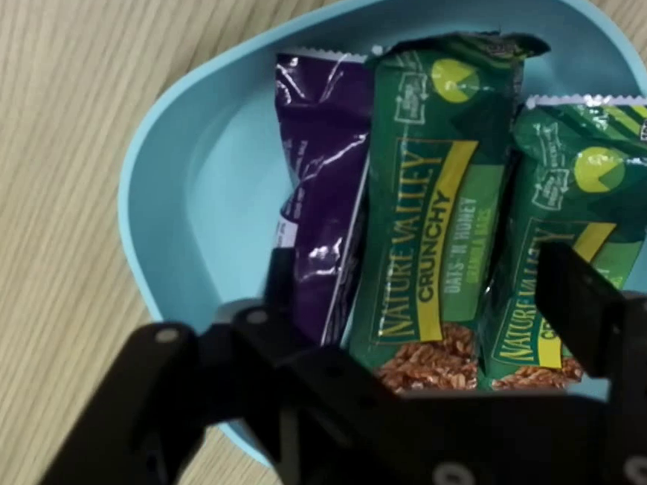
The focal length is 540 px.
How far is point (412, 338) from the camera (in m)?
0.18
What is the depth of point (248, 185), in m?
0.21
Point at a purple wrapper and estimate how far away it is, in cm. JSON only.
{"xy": [323, 173], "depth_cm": 17.5}
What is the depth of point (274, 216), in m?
0.22
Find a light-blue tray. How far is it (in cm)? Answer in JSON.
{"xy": [210, 173], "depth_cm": 21.4}
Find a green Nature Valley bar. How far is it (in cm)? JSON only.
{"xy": [424, 232], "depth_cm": 16.6}
